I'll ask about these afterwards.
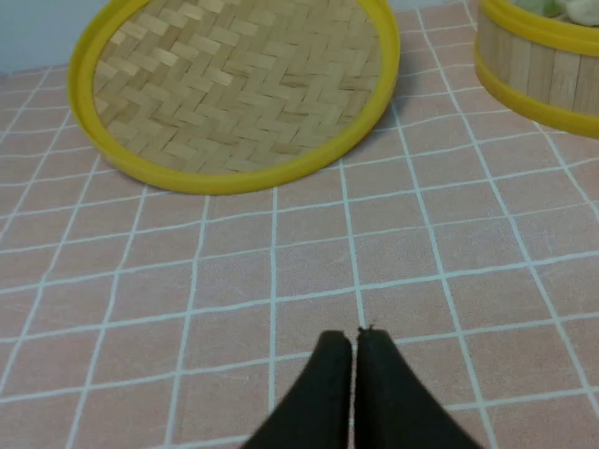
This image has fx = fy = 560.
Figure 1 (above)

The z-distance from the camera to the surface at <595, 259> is 29.5 centimetres.
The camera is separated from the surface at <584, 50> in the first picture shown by 34.3 centimetres.
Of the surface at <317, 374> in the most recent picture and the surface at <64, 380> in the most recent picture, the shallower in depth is the surface at <317, 374> in the most recent picture.
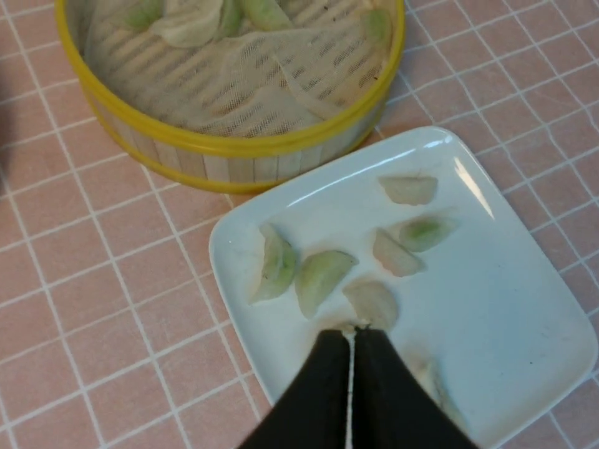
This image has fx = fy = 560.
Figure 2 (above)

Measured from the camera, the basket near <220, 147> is 38.9 centimetres away.
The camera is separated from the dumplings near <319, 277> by 40.8 centimetres.
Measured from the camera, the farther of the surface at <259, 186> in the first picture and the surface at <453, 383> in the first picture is the surface at <259, 186> in the first picture.
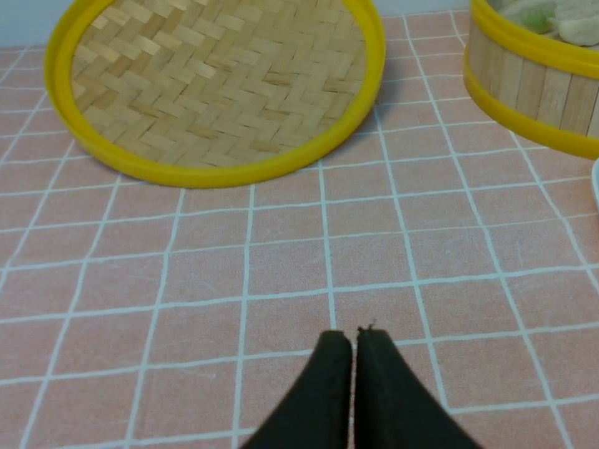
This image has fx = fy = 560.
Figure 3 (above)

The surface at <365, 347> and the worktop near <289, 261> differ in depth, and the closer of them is the surface at <365, 347>.
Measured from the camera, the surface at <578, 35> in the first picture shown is 34.2 centimetres away.
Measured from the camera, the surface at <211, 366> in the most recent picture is 28.2 centimetres away.
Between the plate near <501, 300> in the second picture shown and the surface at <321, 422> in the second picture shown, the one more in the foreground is the surface at <321, 422> in the second picture shown.
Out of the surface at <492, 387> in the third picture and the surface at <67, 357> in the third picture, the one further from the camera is the surface at <67, 357> in the third picture.
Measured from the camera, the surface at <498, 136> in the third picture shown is 40.7 centimetres away.
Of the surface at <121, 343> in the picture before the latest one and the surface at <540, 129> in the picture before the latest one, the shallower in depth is the surface at <121, 343> in the picture before the latest one.
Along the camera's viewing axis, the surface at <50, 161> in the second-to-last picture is 45.0 centimetres out.
